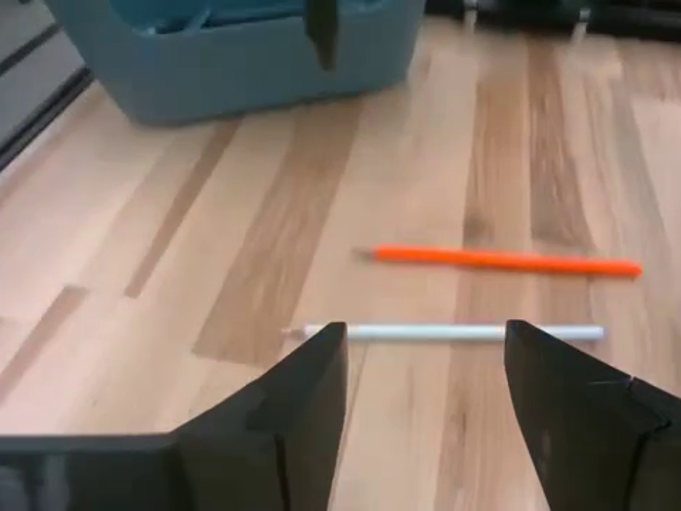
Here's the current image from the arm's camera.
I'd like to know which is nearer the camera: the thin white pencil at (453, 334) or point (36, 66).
thin white pencil at (453, 334)

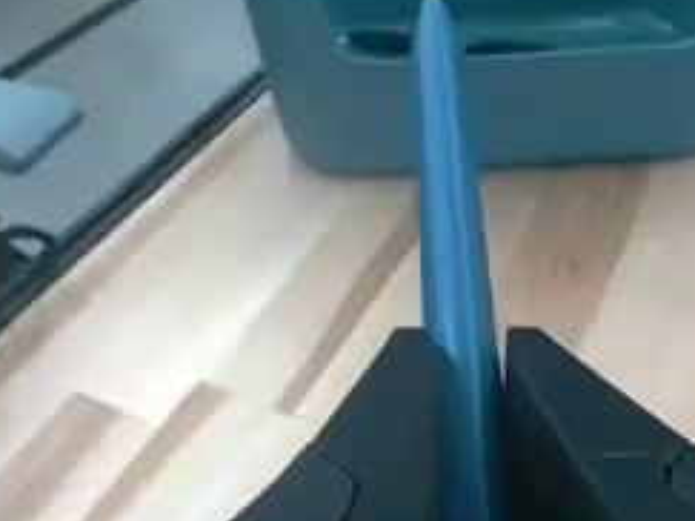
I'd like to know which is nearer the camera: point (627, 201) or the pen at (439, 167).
pen at (439, 167)

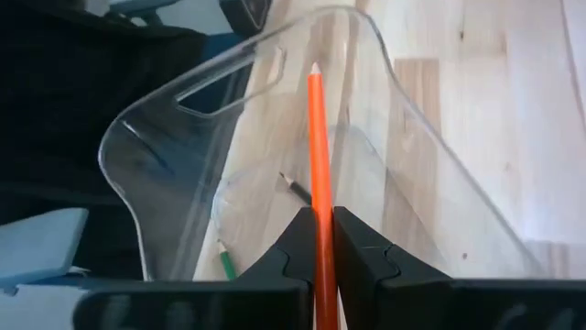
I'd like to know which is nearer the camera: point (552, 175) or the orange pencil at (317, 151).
orange pencil at (317, 151)

